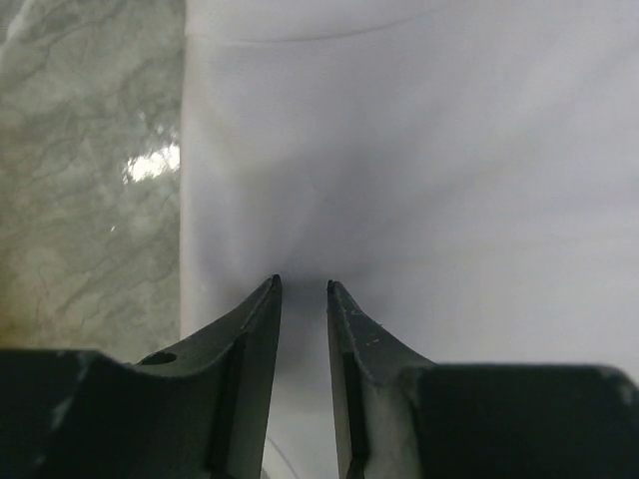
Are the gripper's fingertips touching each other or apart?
Slightly apart
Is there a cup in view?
No, there isn't.
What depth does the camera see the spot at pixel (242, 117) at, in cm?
13.4 cm
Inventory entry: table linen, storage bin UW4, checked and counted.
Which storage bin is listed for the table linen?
UW4
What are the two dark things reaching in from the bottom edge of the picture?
They are the black fingers of a gripper.
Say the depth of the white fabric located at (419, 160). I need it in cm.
14.3 cm
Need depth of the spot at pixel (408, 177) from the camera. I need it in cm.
14.4 cm
